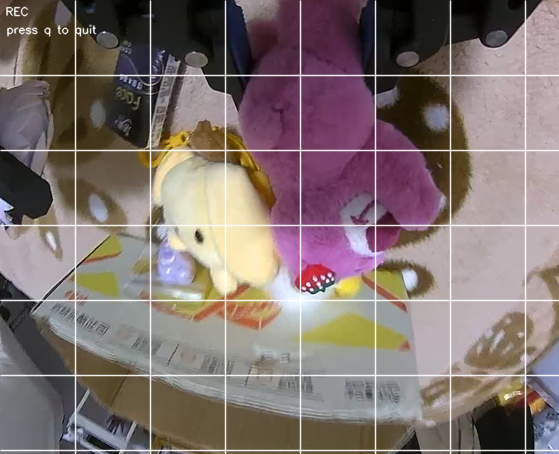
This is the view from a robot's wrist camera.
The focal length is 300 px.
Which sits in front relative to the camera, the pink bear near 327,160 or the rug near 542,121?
the pink bear
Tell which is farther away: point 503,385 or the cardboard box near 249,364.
point 503,385
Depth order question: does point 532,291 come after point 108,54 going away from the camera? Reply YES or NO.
YES
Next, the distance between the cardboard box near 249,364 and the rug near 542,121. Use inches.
roughly 8.7 inches
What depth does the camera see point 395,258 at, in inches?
roughly 7.7 inches
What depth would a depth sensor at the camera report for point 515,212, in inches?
roughly 6.4 inches
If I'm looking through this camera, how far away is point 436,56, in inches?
roughly 5.1 inches
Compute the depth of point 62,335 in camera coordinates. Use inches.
roughly 5.6 inches
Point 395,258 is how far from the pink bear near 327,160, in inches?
roughly 5.2 inches
